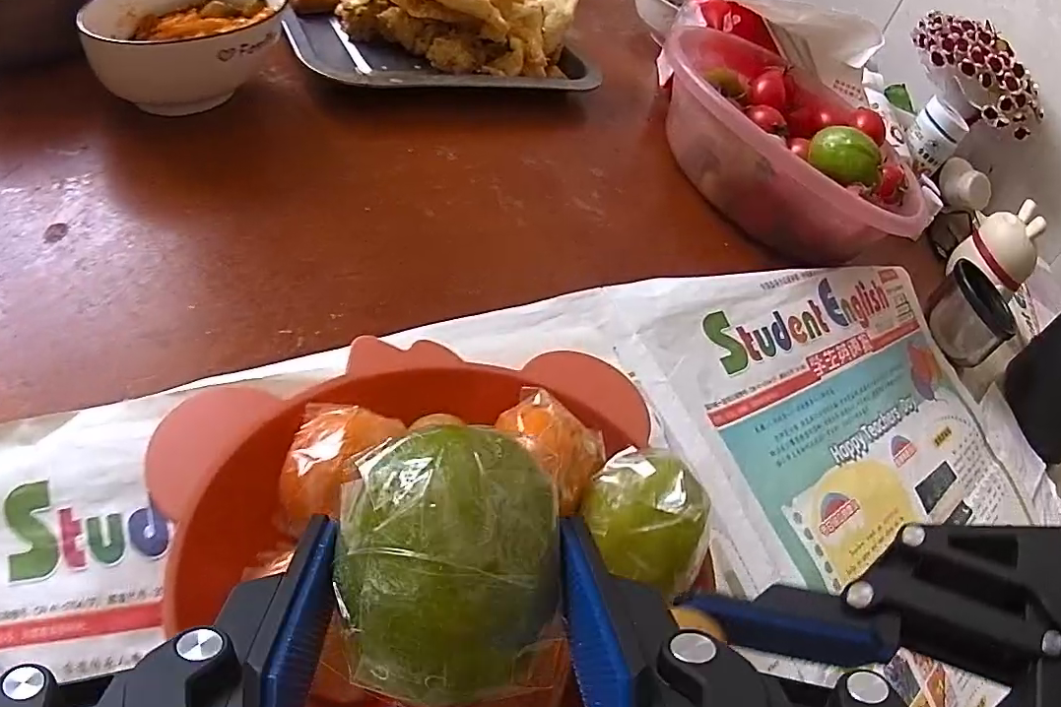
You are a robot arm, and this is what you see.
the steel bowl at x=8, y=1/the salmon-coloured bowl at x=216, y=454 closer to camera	the salmon-coloured bowl
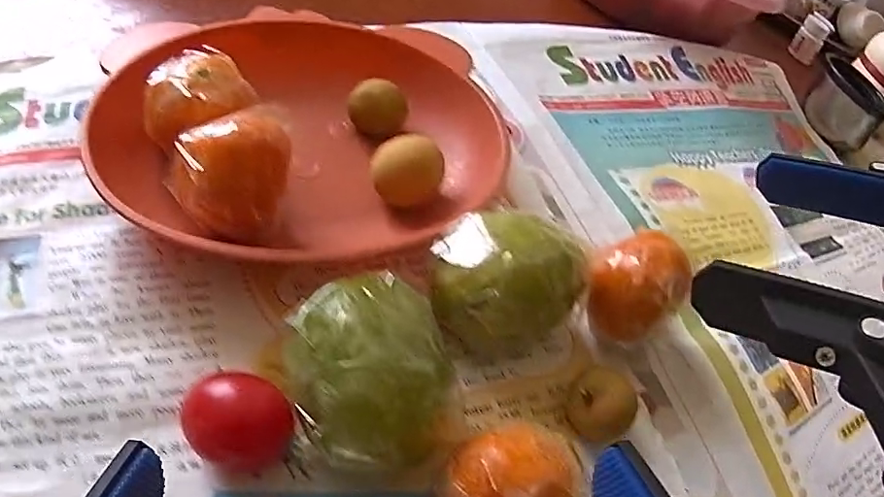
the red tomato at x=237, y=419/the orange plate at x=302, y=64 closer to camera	the red tomato
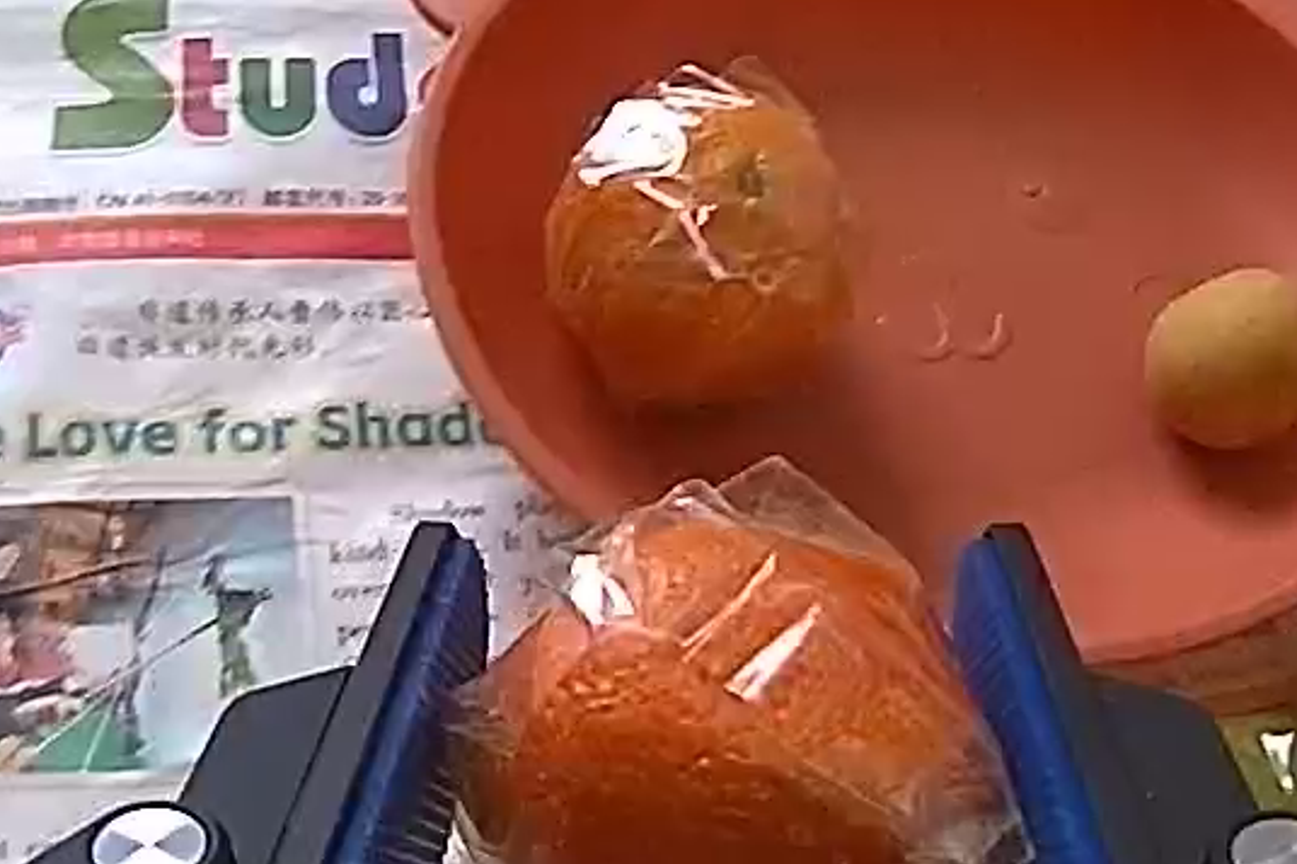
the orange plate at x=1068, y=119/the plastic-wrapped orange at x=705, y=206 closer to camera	the plastic-wrapped orange
